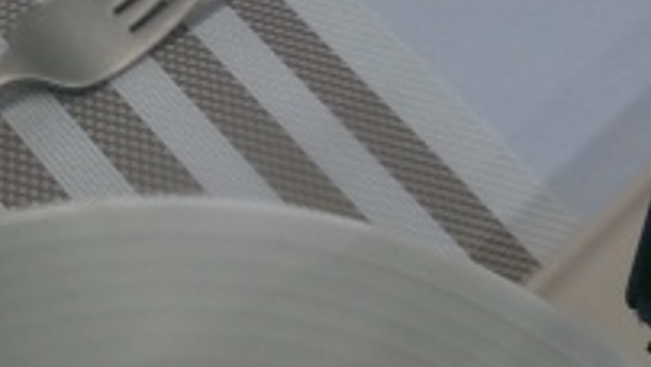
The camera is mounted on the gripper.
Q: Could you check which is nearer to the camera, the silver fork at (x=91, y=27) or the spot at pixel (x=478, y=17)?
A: the silver fork at (x=91, y=27)
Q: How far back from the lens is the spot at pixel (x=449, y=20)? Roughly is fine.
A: 17 cm
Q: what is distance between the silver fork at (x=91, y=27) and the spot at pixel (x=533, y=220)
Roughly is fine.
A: 11 cm
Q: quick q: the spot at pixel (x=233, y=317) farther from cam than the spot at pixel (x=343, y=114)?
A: no
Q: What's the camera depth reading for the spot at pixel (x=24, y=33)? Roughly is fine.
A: 15 cm
